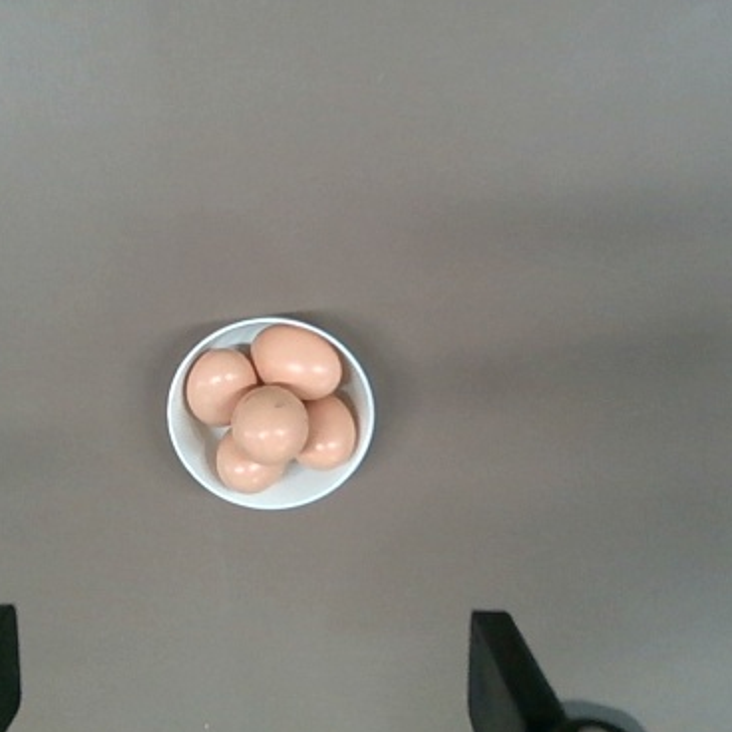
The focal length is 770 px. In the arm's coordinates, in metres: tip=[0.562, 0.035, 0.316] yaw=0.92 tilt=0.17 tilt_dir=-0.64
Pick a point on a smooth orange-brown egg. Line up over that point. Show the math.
Smooth orange-brown egg: at (333, 434)
Going straight down, the gripper lands at: (276, 298)
Gap right in the image ≈ 0.032 m
Gap up in the image ≈ -0.070 m
Image right, in the arm's axes = (cos(yaw), sin(yaw)) = (cos(0.92), sin(0.92)) = (0.606, 0.796)
Image up, in the arm's axes = (-sin(yaw), cos(yaw)) = (-0.796, 0.606)
Move = gap right * image right + gap up * image up = 0.032 * (0.606, 0.796) + (-0.070) * (-0.796, 0.606) = (0.075, -0.017) m
New position = tip + move = (0.562, 0.035) + (0.075, -0.017) = (0.637, 0.018) m
Distance to move = sqrt(0.075^2 + (-0.017)^2) = 0.077 m
Lined up before moving (within 0.02 m)? 0.077 >= 0.02, so no
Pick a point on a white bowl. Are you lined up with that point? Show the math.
White bowl: at (303, 484)
Going straight down, the gripper lands at: (276, 298)
Gap right in the image ≈ 0.015 m
Gap up in the image ≈ -0.107 m
Image right, in the arm's axes = (cos(yaw), sin(yaw)) = (cos(0.92), sin(0.92)) = (0.606, 0.796)
Image up, in the arm's axes = (-sin(yaw), cos(yaw)) = (-0.796, 0.606)
Move = gap right * image right + gap up * image up = 0.015 * (0.606, 0.796) + (-0.107) * (-0.796, 0.606) = (0.094, -0.053) m
New position = tip + move = (0.562, 0.035) + (0.094, -0.053) = (0.656, -0.018) m
Distance to move = sqrt(0.094^2 + (-0.053)^2) = 0.108 m
Lined up (within 0.02 m)? 0.108 >= 0.02, so no
